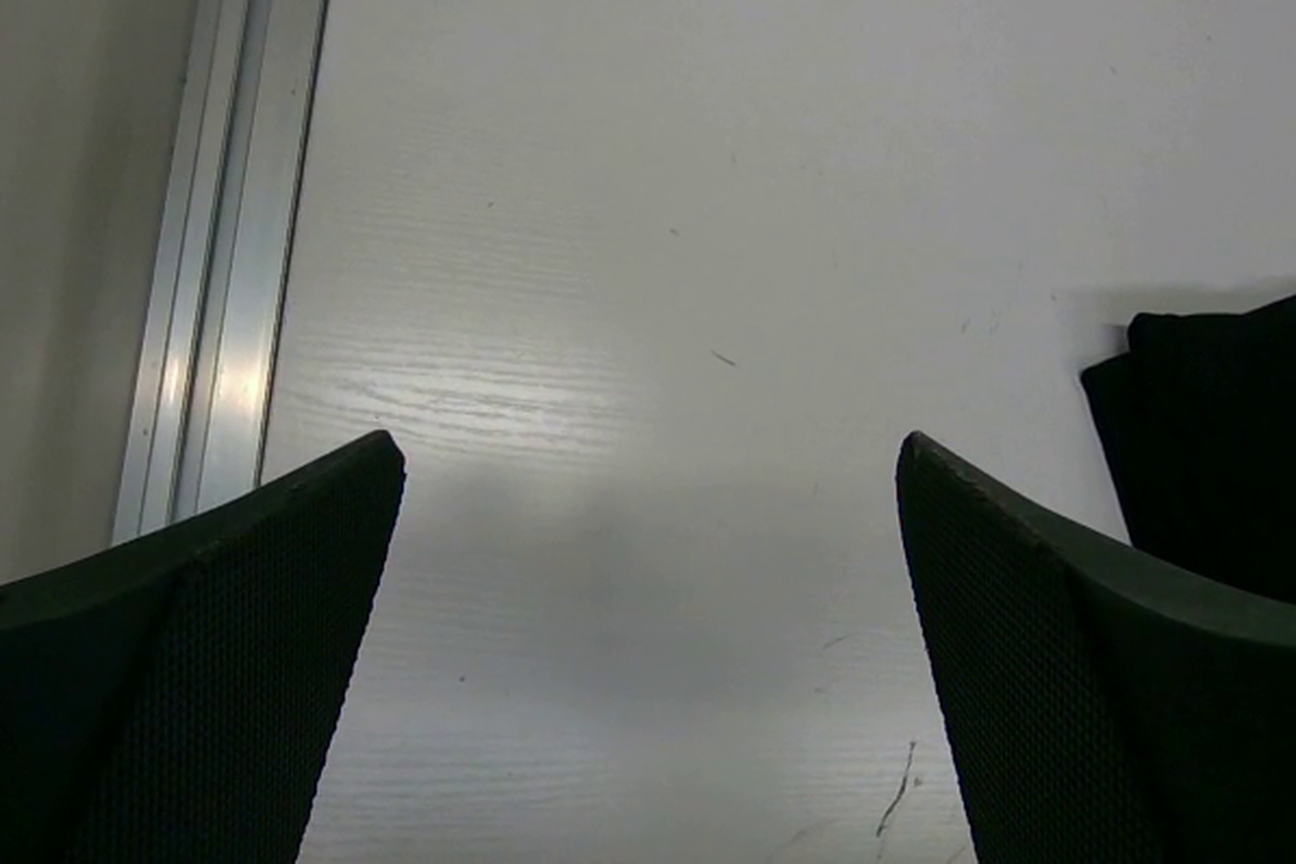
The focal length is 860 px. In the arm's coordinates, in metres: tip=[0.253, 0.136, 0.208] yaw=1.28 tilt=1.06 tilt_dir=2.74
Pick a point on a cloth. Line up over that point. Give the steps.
Cloth: at (1234, 417)
Where the gripper would land: (562, 472)
Offset right in the image ~ 0.320 m
Offset up in the image ~ 0.031 m
Image right, in the arm's axes = (cos(yaw), sin(yaw)) = (cos(1.28), sin(1.28)) = (0.287, 0.958)
Image up, in the arm's axes = (-sin(yaw), cos(yaw)) = (-0.958, 0.287)
Move = offset right * image right + offset up * image up = 0.320 * (0.287, 0.958) + 0.031 * (-0.958, 0.287) = (0.062, 0.315) m
New position = tip + move = (0.253, 0.136) + (0.062, 0.315) = (0.315, 0.451) m
Length of the move = sqrt(0.062**2 + 0.315**2) = 0.321 m
Lined up before the move (within 0.02 m)? 0.321 >= 0.02, so no
